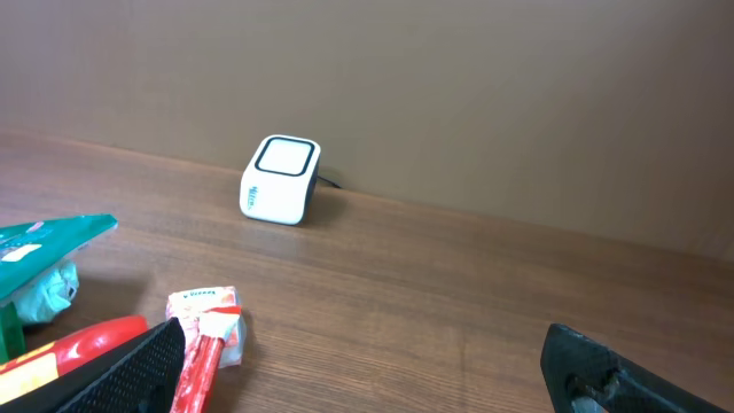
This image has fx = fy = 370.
How far ahead of the fingertips, in the direction they point, is the green packet at <39, 244>?
(A) 0.377 meters
(B) 0.173 meters
(B) 0.173 meters
Which direction and how far sideways to align the fingertips with the green packet at <39, 244>?
(A) right 0.252 meters
(B) left 0.252 meters
(B) left 0.252 meters
